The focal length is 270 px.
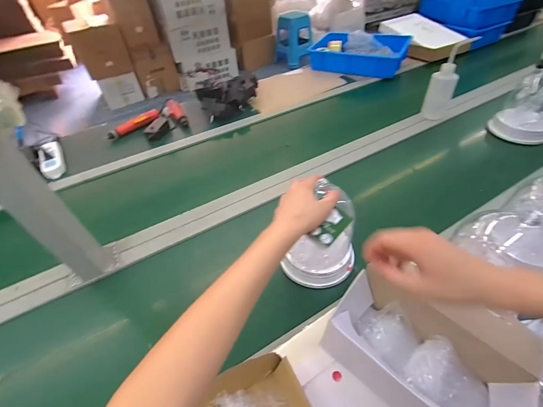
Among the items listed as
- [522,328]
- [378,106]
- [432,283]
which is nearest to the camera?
[432,283]

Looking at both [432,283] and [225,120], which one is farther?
[225,120]

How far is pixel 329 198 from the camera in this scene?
1.369 feet

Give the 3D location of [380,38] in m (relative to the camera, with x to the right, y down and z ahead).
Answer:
(0.501, -0.756, 1.242)

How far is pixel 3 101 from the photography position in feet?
1.220

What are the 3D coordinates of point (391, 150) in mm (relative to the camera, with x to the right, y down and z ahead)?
(500, -220, 1132)

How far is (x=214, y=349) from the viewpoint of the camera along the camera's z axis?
0.776 ft

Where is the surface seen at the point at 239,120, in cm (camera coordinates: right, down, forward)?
(-11.8, -30.6, 100.5)

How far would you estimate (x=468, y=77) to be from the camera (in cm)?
133.7

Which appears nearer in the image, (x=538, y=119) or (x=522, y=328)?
(x=522, y=328)

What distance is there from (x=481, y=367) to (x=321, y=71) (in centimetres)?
121.0

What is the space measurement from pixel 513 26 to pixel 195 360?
2159 mm

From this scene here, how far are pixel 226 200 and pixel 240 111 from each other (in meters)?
0.480

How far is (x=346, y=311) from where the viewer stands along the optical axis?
1.333ft

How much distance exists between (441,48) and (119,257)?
1.433m

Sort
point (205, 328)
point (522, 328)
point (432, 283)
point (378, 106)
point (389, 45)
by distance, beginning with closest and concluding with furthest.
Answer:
point (205, 328), point (432, 283), point (522, 328), point (378, 106), point (389, 45)

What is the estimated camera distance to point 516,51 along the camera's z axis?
4.652ft

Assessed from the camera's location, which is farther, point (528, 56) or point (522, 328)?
point (528, 56)

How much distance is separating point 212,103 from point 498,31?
139.6 cm

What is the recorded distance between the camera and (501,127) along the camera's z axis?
2.769 feet

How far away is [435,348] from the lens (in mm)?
384

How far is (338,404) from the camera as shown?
39.7 cm

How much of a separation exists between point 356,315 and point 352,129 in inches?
33.87
